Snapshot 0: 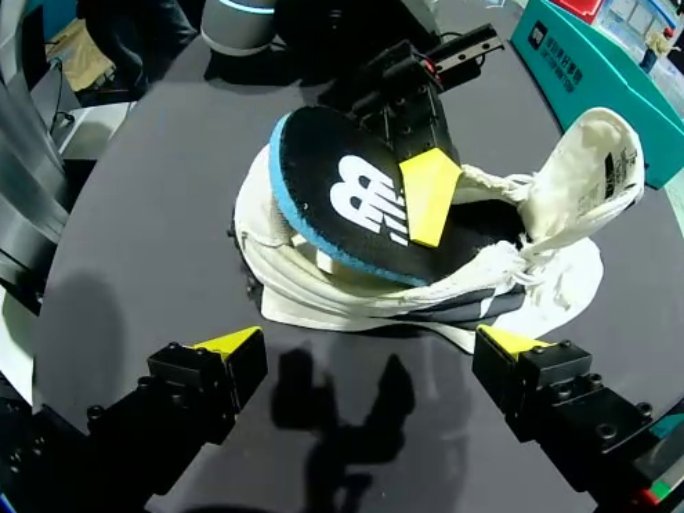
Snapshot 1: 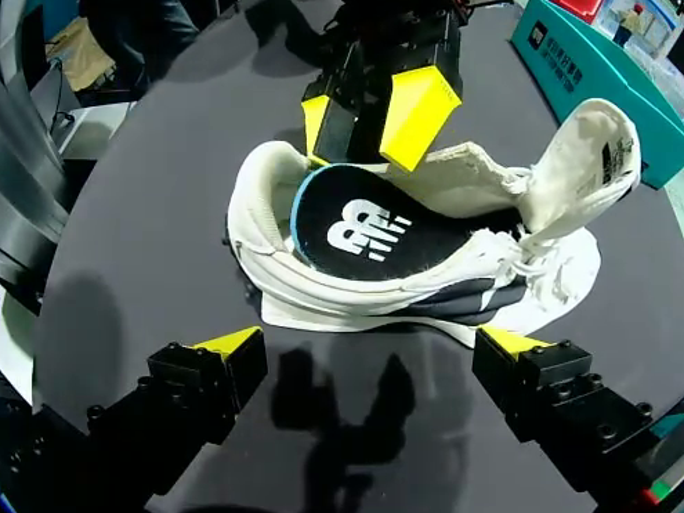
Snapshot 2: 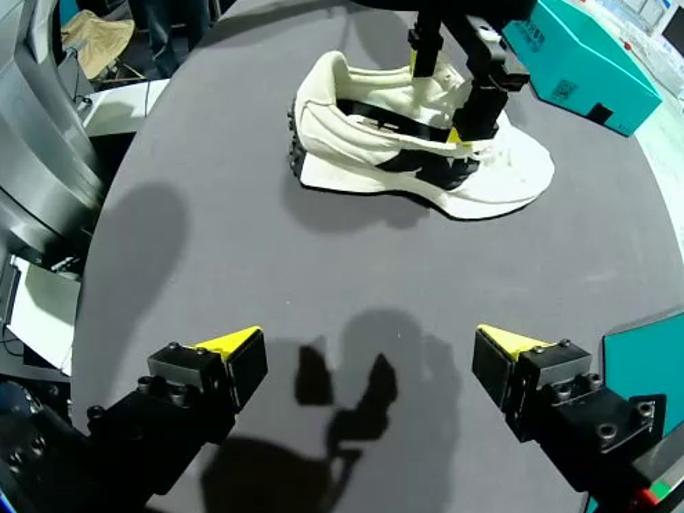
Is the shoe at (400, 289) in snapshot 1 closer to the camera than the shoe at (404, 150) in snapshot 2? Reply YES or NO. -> YES.
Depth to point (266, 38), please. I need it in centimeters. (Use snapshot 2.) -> ~38.3 cm.
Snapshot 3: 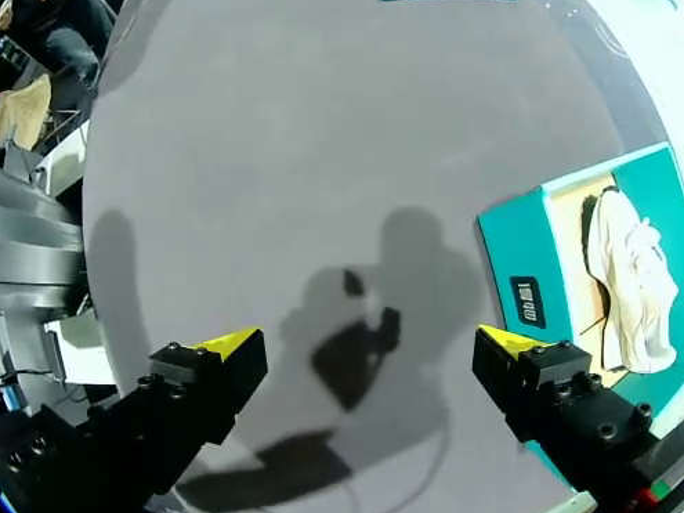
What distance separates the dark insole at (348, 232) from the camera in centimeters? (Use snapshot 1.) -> ~14.9 cm.
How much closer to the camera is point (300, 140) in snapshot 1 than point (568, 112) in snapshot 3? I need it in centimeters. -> 5.7 cm.
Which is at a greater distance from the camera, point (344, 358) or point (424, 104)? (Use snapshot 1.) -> Point (344, 358).
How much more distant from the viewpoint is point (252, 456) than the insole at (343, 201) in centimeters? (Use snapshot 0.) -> ~6.4 cm.
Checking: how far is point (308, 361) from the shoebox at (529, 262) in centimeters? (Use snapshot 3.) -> ~27.0 cm.
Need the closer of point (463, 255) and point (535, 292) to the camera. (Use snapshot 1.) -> Point (463, 255).
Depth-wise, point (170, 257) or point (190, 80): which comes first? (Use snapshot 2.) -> Point (170, 257).
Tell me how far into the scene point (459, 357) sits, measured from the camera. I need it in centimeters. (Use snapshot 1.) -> ~20.0 cm.
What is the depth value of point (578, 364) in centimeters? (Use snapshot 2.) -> ~5.9 cm.
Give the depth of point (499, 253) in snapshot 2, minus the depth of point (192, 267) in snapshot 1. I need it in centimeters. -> 5.7 cm.
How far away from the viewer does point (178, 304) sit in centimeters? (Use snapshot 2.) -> ~24.5 cm.
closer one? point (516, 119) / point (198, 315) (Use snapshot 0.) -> Point (198, 315).
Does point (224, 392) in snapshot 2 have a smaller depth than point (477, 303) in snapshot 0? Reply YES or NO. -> YES.
